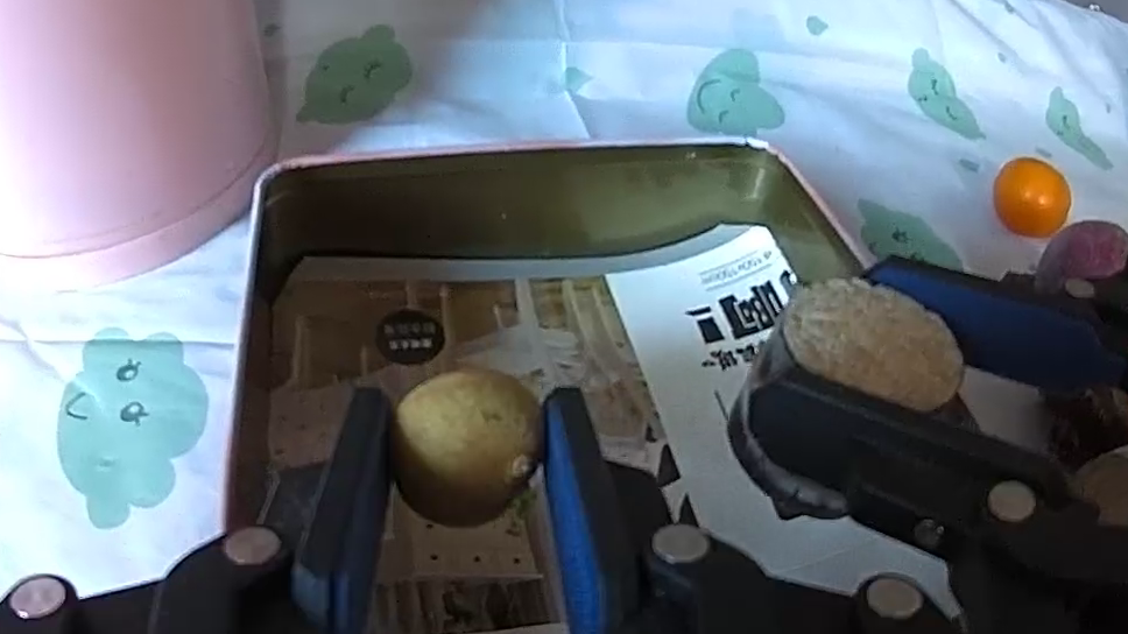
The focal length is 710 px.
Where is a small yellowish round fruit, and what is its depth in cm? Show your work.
Position in the image: (466, 445)
Opposite edges: (394, 443), (538, 450)
Span in the image = sqrt((538 - 394)^2 + (450 - 443)^2) = 144 px
True span: about 2.2 cm
Depth = focal length * true span / span in the image = 710 * 2.2 / 144 = 10.8 cm
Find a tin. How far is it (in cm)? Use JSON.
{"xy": [520, 180], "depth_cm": 20.0}
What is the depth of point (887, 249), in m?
0.23
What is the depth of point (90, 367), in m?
0.18
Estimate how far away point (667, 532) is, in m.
0.08
